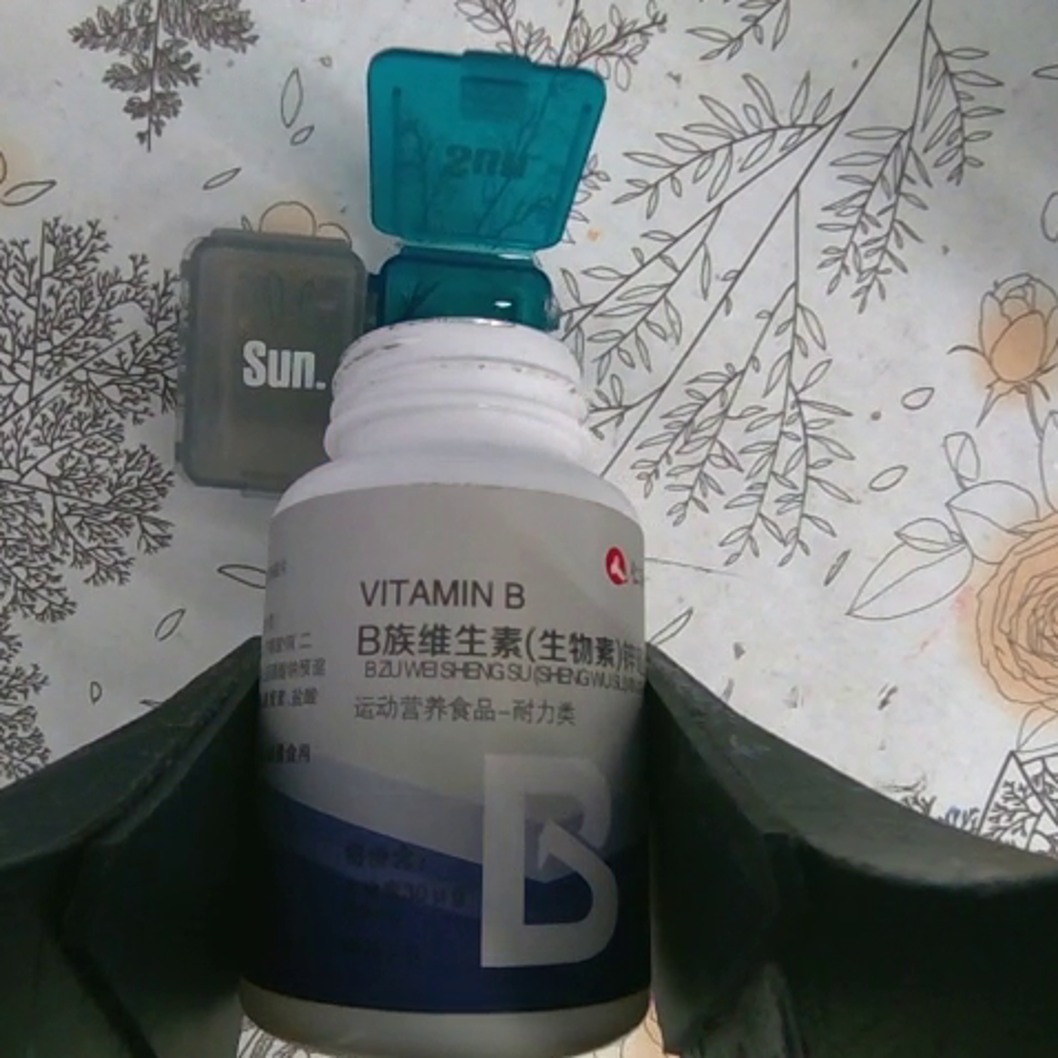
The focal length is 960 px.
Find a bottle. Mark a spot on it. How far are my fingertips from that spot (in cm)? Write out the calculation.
Where the fingertips would meet: at (450, 661), depth ≈ 14.9 cm
Bottle: at (450, 928), depth ≈ 9.6 cm
Ahead = object depth - fingertip depth = 9.6 - 14.9 = -5.3 cm
Right of the fingertips ≈ 0.1 cm
Down from the fingertips ≈ 2.0 cm
Distance = √(ahead² + right² + down²) = √((-5.3)² + 0.1² + 2.0²) = 5.7 cm
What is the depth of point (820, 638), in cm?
18.2
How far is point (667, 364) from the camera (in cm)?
17.2
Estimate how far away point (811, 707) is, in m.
0.184
